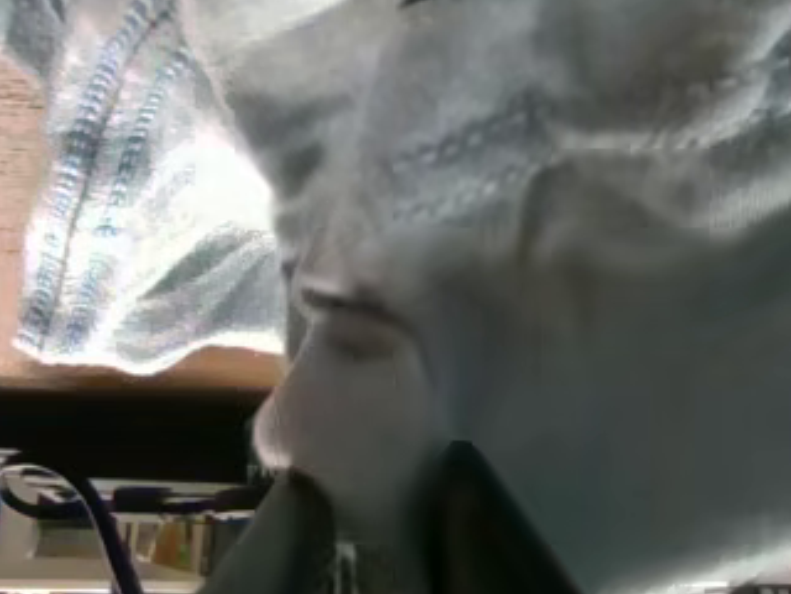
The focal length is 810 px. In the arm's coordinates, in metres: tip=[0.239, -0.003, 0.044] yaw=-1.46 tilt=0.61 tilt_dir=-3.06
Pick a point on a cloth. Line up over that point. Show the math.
Cloth: pixel (641, 176)
Spot straight below the gripper: (396, 196)
Offset right in the picture ≈ 0.038 m
Offset up in the picture ≈ -0.004 m
Picture right, in the arm's axes = (cos(yaw), sin(yaw)) = (cos(-1.46), sin(-1.46)) = (0.111, -0.994)
Picture up, in the arm's axes = (-sin(yaw), cos(yaw)) = (0.994, 0.111)
Move = offset right × picture right + offset up × picture up = 0.038 × (0.111, -0.994) + (-0.004) × (0.994, 0.111) = (0.000, -0.038) m
Goal = tip + move = (0.239, -0.003) + (0.000, -0.038) = (0.239, -0.041) m
Distance to move = √(0.000² + (-0.038)²) = 0.038 m
Lined up before the move (within 0.02 m)? 0.038 ≥ 0.02, so no
